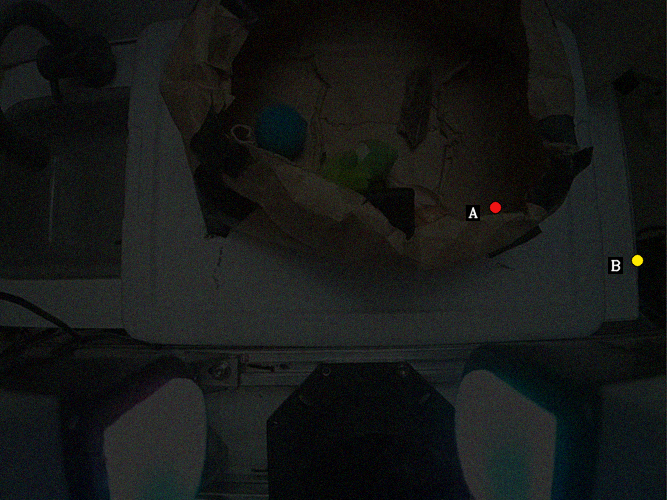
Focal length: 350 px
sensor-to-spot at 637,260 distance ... 27 centimetres
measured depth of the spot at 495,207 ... 27 centimetres
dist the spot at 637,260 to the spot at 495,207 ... 14 centimetres
